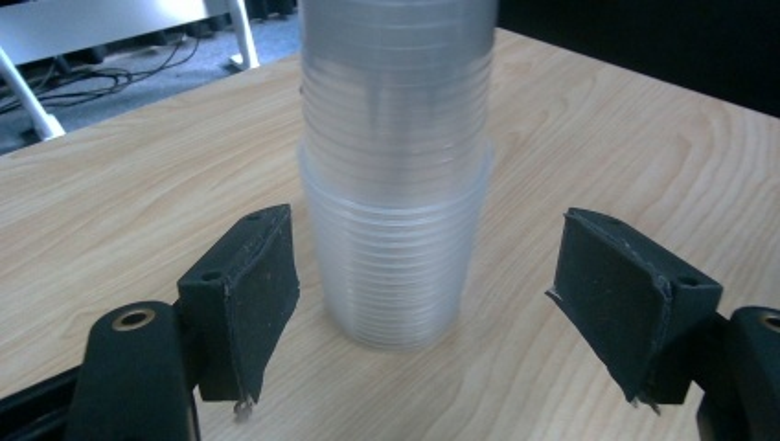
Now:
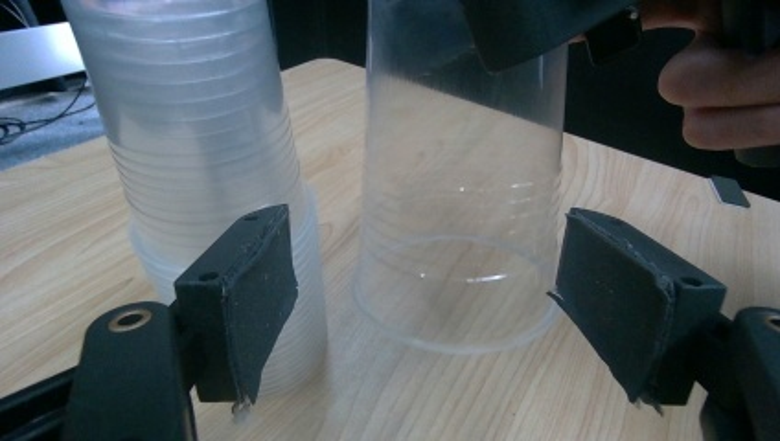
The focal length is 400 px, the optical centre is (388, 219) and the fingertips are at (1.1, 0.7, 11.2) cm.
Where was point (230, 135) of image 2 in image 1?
[427, 71]
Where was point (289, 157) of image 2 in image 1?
[478, 102]
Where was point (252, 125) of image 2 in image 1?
[454, 66]
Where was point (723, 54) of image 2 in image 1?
out of view
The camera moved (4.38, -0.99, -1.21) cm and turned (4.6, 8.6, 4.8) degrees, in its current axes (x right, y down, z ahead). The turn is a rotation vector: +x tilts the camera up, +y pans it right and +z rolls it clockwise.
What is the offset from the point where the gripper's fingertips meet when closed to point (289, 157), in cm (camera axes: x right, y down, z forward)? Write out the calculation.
Match in image 1: (478, 102)
Lens distortion: small
Without the rotation = (478, 102) rotated by (-4.6, -8.6, -4.8) degrees = (407, 134)
Parallax in x = 407 − 289 = 118 px
Pixels from centre = 407 − 388 = 19 px
Depth = (focal length × move right − pixels from centre × move ahead) / parallax = (400 × 4.38 − 19 × (-1.21)) / 118 = (1752 − (-22.99)) / 118 = 1774.99 / 118 = 15.0 cm
Right of the camera = (x − centre x) × depth / focal length = (289 − 388) × 15.0 / 400 = -3.7 cm
Down from the camera = (y − centre y) × depth / focal length = (157 − 219) × 15.0 / 400 = -2.3 cm
From the fingertips = (right, down, depth) − fingertips = (-3.7, -2.3, 15.0) − (1.1, 0.7, 11.2) = (-4.8, -3.0, 3.8) cm
If I closed now, would that point be between the fingertips? no
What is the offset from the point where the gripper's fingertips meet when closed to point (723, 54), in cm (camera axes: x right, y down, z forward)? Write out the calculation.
Match in image 1: out of view, so can't triangulate
Depth ≈ 13.7 cm
Right of the camera ≈ 11.6 cm
Down from the camera ≈ -5.8 cm
From the fingertips = (right, down, depth) − fingertips = (11.6, -5.8, 13.7) − (1.1, 0.7, 11.2) = (10.5, -6.5, 2.5) cm
If I closed now, would that point be between the fingertips? no
